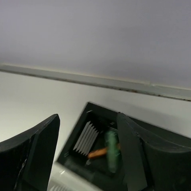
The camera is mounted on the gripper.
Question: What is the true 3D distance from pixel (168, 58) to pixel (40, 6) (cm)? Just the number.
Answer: 27.7

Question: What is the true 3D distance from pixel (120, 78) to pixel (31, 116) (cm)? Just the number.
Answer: 26.3

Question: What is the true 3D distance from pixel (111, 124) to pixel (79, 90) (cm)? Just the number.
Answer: 20.7

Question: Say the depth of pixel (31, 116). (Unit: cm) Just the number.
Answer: 42.5

